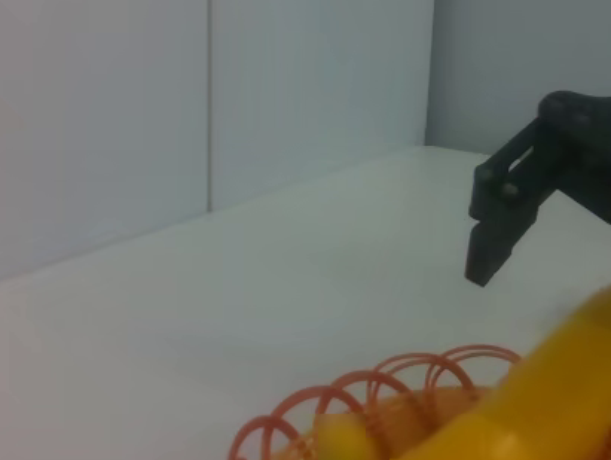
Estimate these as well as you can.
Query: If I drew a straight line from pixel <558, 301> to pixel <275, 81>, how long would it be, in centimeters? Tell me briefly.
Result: A straight line from pixel <558, 301> to pixel <275, 81> would be 30.7 cm long.
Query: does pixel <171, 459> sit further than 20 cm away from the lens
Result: Yes.
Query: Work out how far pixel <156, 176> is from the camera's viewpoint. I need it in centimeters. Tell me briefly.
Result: Pixel <156, 176> is at a depth of 65.6 cm.
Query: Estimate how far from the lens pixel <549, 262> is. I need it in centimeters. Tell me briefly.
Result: Pixel <549, 262> appears at a camera distance of 63.7 cm.
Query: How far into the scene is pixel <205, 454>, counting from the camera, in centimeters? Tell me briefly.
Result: The camera sees pixel <205, 454> at a depth of 38.6 cm.
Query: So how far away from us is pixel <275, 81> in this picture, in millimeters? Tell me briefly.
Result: Along the camera's viewing axis, pixel <275, 81> is 749 mm out.
